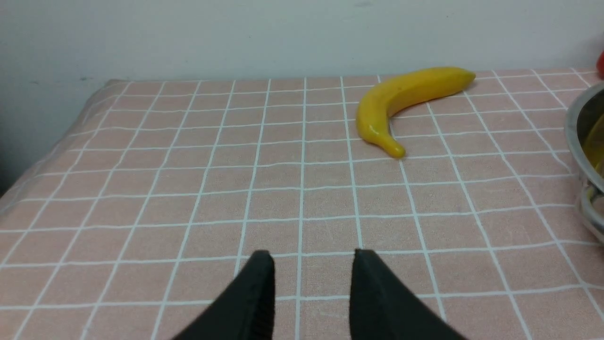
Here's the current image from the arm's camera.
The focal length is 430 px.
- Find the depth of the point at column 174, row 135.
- About 18.0 inches.
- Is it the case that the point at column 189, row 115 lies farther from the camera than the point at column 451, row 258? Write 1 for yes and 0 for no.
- 1
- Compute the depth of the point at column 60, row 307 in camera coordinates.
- About 11.7 inches.
